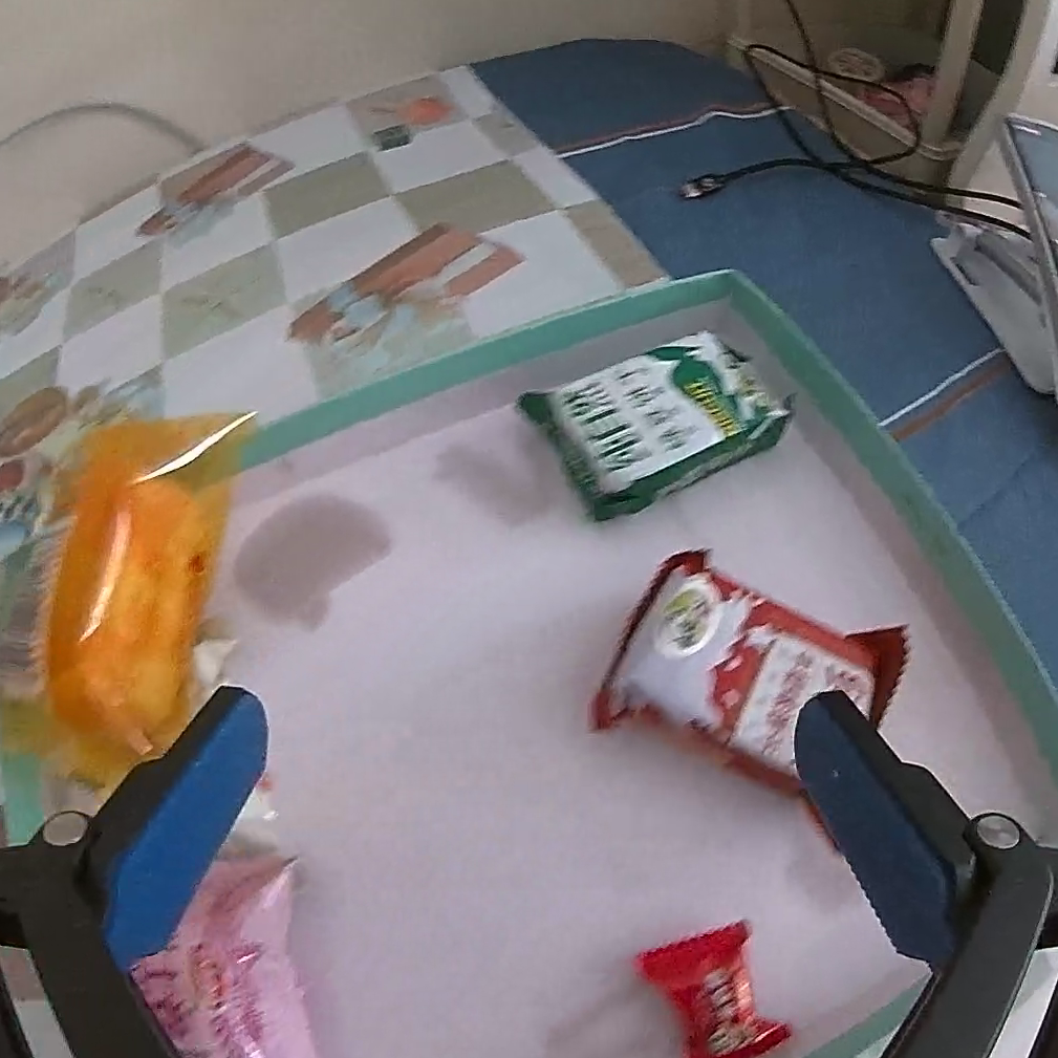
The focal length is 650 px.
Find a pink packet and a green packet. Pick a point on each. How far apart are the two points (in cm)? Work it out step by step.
Pink packet: pixel (242, 1003), depth: about 10.6 cm
Green packet: pixel (656, 422), depth: about 19.0 cm
Offset in the image plane: about 17.6 cm
Depth offset = 19.0 - 10.6 = 8.4 cm
Straight-line distance = sqrt(offset in the image plane^2 + depth offset^2) = sqrt(17.6^2 + 8.4^2) = 19.5 cm
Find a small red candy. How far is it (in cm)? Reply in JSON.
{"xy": [714, 1003], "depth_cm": 11.6}
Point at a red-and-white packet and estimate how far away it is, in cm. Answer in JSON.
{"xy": [746, 673], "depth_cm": 14.9}
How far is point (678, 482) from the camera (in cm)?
19.4
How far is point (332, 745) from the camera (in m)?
0.170
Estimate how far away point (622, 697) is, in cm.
15.3
